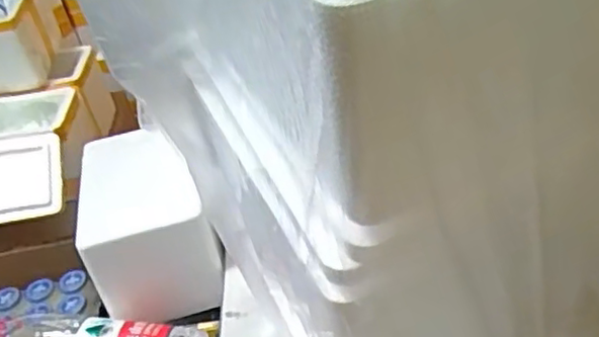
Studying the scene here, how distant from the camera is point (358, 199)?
0.33m

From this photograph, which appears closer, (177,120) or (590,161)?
(590,161)

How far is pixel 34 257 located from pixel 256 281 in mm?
491

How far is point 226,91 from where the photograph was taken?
50.7cm

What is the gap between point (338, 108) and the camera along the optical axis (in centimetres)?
28.9

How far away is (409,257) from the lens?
1.215ft

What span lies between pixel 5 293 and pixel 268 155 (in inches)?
34.96

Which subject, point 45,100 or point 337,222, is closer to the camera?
point 337,222

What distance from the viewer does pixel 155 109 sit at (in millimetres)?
705

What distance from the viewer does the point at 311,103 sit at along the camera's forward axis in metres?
0.32

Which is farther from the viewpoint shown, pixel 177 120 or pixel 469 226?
pixel 177 120

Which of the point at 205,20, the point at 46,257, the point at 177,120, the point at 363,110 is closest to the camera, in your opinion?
the point at 363,110

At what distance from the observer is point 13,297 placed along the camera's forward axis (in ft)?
3.82

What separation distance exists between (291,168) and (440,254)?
0.10m

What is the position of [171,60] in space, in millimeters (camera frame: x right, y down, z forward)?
(-115, -98, 608)

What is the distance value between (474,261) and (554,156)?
88 millimetres

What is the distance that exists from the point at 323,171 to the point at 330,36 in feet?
0.30

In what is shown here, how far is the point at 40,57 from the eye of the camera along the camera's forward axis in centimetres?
128.2

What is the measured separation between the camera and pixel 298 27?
11.75 inches

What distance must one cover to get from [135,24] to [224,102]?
0.453ft

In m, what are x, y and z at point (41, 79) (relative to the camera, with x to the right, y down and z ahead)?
(-0.481, -0.167, 1.283)

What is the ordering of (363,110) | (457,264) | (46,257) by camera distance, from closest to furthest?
(363,110)
(457,264)
(46,257)

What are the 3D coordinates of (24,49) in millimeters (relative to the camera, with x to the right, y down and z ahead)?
(-497, -217, 1247)
